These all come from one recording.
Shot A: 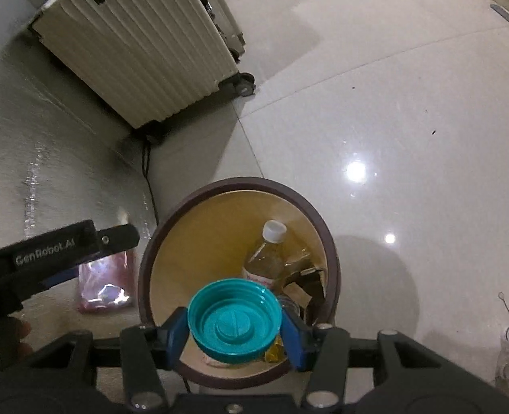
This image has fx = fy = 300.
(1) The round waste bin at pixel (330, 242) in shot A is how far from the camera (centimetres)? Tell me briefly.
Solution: It's roughly 30.0cm from the lens.
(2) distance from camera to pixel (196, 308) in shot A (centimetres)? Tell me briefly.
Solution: The camera is 13.3cm from pixel (196, 308) in shot A.
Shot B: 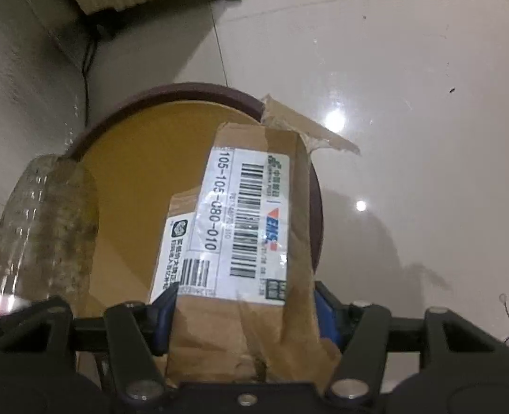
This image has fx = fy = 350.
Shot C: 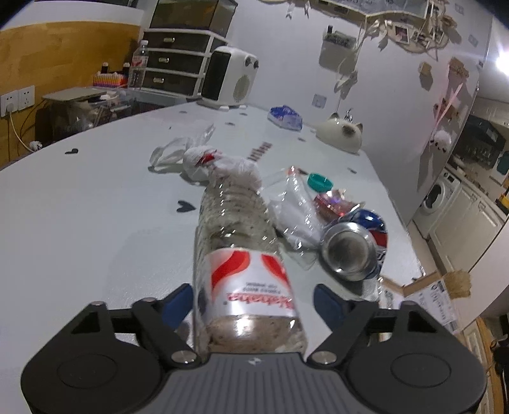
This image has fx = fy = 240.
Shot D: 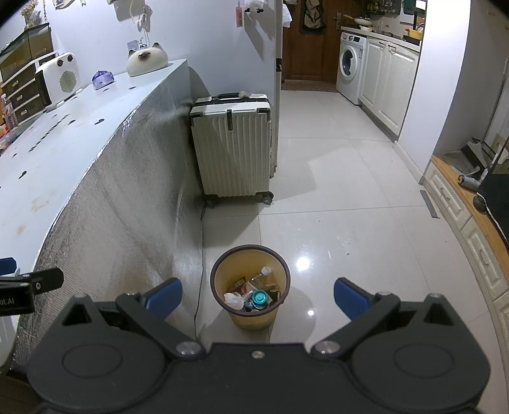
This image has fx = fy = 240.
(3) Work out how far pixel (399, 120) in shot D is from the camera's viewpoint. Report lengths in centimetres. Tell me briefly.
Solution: The depth is 156.2cm.
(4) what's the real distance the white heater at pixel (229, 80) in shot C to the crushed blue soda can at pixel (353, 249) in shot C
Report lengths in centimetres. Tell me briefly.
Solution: 71.4cm or so.
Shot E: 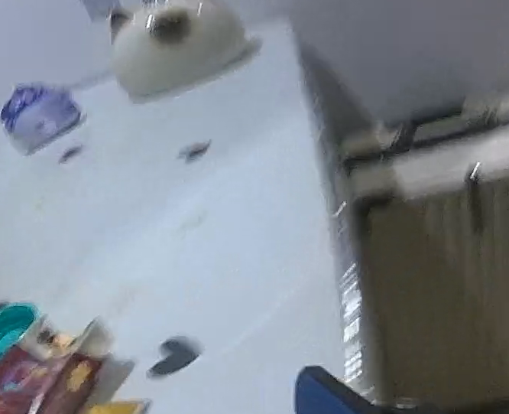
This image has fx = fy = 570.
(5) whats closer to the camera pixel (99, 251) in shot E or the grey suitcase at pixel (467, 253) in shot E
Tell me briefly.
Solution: Pixel (99, 251) in shot E, it seems.
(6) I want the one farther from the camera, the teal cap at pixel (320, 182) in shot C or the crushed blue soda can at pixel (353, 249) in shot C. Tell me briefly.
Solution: The teal cap is more distant.
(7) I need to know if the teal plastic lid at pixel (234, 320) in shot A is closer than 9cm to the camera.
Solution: No.
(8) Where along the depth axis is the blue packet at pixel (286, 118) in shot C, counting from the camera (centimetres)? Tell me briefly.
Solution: Somewhere near 74.6cm.
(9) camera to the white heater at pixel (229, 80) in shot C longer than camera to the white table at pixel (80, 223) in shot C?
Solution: Yes.
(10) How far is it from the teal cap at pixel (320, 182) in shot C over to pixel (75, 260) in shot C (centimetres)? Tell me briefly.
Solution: About 41.6cm.
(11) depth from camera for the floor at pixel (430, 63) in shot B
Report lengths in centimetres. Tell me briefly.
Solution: Depth: 57.1cm.
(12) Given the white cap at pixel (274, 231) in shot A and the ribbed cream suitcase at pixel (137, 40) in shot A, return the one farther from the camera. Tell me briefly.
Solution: Looks like the ribbed cream suitcase.
